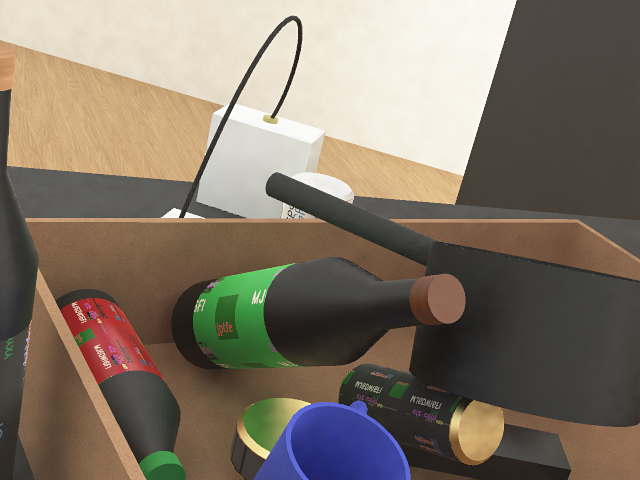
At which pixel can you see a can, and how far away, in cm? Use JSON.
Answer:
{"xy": [425, 413], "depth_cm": 68.1}

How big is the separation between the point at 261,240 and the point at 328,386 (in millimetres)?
140

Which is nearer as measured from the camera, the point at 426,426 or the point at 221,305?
the point at 426,426

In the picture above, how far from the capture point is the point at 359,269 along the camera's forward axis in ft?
2.156

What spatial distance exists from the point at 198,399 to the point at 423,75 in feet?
9.892

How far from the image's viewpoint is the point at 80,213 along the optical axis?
105.5 centimetres

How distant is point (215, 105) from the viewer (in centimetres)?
386.4

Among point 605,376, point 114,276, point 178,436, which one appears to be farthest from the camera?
point 114,276

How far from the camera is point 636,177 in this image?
6.548 feet

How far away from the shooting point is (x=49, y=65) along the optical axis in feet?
12.640

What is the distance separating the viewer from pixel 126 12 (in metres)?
3.853

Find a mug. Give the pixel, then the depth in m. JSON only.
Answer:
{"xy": [335, 447], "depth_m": 0.596}

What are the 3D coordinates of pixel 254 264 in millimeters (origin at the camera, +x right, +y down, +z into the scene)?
(-58, 22, 851)

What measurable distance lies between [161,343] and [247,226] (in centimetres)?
12.8

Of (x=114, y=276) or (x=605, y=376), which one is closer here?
(x=605, y=376)

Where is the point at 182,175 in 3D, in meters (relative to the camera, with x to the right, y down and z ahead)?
(-0.438, -0.206, 3.084)

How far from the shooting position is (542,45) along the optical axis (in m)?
2.329

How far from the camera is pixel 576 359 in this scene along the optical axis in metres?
0.612

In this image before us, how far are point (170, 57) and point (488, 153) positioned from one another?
5.831 feet
